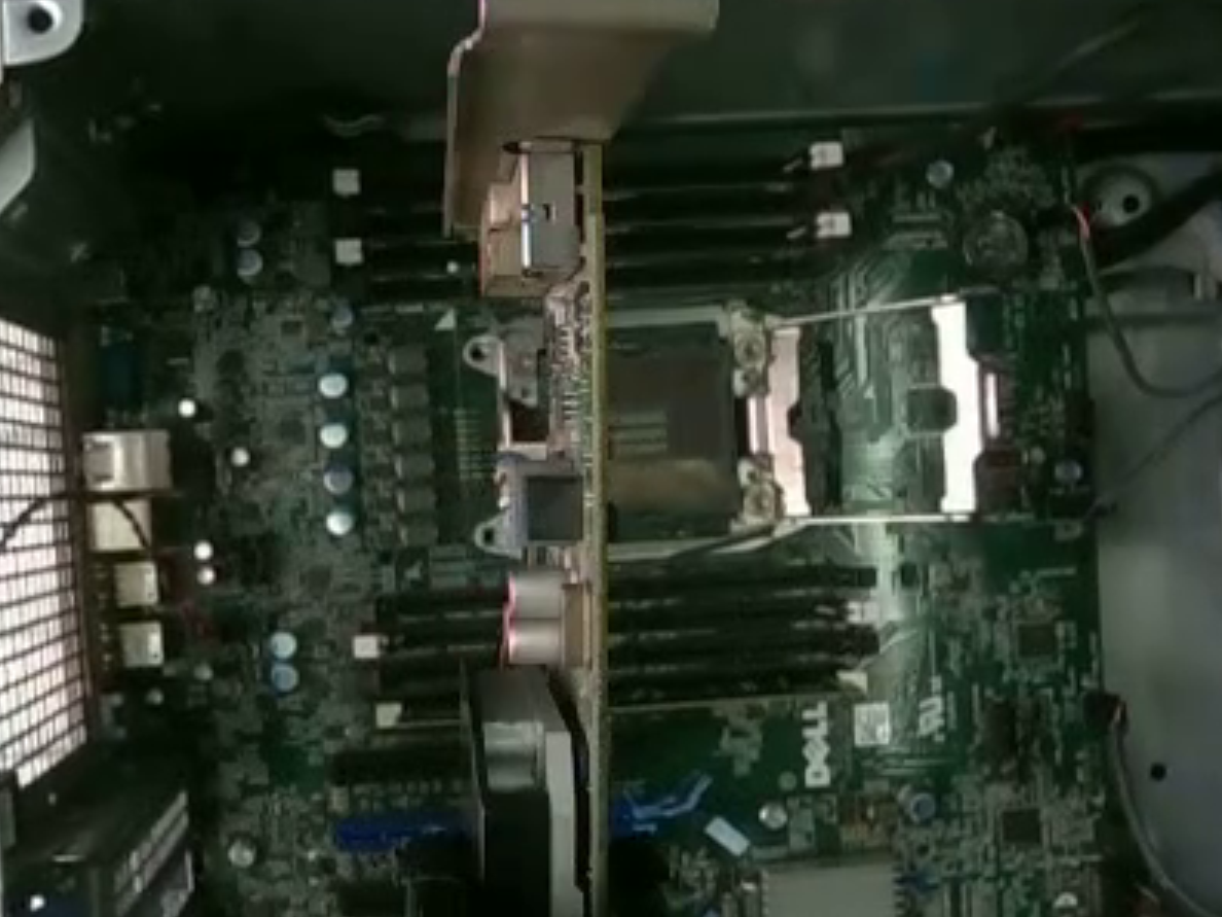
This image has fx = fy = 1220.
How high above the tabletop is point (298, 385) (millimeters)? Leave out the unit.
17
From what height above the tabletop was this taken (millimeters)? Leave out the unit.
389
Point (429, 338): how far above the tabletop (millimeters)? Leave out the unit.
16
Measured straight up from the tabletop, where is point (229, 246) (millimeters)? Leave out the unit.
17
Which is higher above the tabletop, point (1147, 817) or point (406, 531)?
point (406, 531)
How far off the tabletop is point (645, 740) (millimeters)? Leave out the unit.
15
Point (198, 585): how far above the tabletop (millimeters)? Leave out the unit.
23
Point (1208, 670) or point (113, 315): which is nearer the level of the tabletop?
point (1208, 670)
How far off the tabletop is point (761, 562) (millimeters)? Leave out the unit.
16
